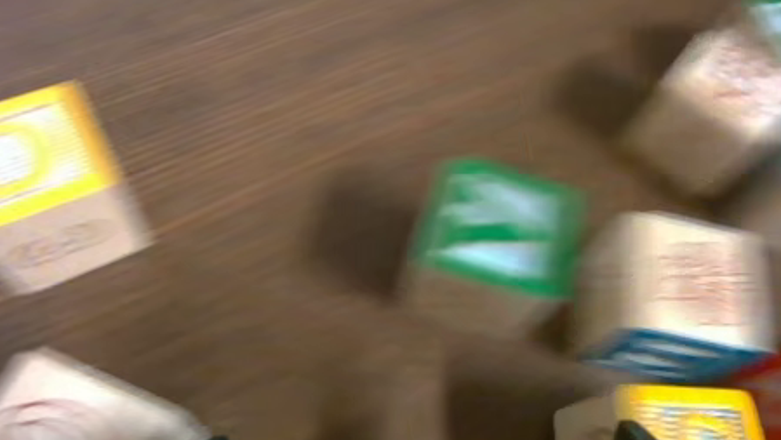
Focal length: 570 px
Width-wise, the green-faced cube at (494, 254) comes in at 0.035 m.
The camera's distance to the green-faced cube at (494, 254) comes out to 0.124 m.
